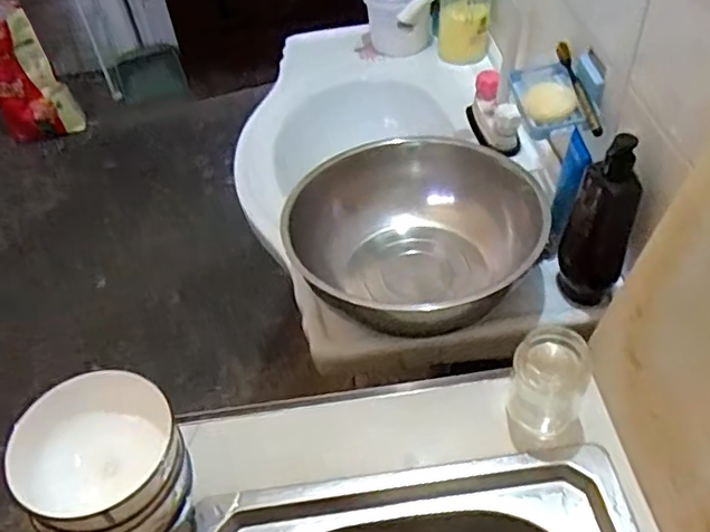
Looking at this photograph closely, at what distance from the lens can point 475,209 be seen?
845mm

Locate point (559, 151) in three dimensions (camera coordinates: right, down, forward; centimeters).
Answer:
(25.5, -14.3, 81.4)

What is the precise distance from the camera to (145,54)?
259.4cm

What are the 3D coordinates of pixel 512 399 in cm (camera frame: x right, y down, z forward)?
(16.4, 13.9, 67.9)

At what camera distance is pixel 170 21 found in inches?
98.96

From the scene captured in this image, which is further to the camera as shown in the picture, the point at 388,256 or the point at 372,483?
the point at 388,256

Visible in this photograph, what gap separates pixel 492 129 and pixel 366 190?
0.816ft

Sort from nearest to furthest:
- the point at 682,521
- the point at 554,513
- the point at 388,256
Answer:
the point at 682,521 < the point at 554,513 < the point at 388,256

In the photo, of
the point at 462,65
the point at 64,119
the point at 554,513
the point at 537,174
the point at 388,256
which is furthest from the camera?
the point at 64,119

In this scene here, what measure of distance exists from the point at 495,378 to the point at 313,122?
0.62 meters

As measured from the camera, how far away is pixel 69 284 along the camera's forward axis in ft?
6.82

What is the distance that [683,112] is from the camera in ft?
2.36

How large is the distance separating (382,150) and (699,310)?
49.1 cm

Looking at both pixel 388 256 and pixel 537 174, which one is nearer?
pixel 388 256

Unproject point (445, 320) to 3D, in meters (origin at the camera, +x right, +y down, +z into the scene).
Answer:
(0.098, 0.059, 0.709)

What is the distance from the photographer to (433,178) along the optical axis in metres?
0.88

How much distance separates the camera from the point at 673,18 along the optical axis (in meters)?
0.68

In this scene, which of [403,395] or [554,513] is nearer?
[554,513]

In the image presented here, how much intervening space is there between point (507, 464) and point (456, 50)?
0.81m

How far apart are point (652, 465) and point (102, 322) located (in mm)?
1797

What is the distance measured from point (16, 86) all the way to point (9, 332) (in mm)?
848

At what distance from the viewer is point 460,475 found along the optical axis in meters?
0.64

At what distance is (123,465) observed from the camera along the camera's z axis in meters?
0.57
